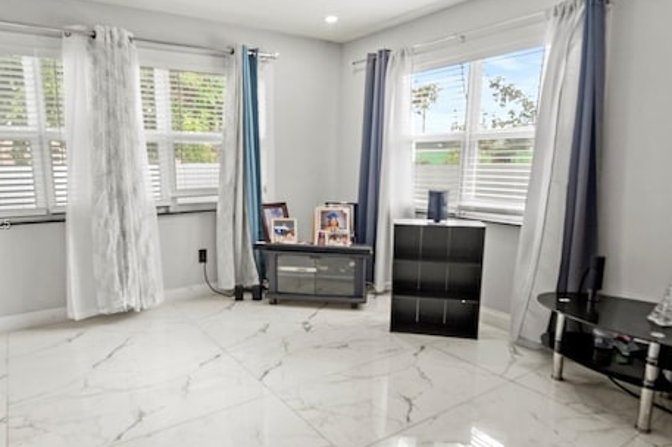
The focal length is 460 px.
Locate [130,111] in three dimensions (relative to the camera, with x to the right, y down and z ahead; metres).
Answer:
(-1.43, -0.78, 3.03)

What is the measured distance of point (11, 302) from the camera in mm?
2885

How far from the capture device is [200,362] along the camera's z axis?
8.35 ft

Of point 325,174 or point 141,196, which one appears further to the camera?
point 325,174

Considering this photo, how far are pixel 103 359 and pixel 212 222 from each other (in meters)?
1.47

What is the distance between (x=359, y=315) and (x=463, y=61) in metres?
1.97

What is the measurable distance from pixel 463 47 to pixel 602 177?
130cm

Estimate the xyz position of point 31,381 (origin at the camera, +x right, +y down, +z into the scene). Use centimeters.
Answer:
(-159, 83, 223)

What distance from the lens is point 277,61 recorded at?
3.87m

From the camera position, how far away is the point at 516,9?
299 cm

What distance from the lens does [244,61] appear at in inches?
139

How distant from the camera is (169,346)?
275 centimetres

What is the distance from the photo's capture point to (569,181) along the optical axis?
2.66 metres

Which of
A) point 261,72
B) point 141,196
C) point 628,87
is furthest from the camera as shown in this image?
point 261,72

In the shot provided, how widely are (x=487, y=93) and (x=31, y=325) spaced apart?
3.54 meters

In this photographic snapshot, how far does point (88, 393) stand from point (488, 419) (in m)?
1.90

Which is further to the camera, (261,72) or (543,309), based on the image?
(261,72)

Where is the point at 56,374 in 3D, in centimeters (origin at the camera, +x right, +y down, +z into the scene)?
(-151, 81, 232)

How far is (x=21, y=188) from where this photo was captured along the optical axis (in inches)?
112

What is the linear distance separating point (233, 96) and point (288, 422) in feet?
8.18

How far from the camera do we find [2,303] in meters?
2.85

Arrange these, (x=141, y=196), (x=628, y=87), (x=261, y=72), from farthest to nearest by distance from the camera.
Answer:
(x=261, y=72) > (x=141, y=196) > (x=628, y=87)

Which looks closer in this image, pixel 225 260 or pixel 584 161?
pixel 584 161
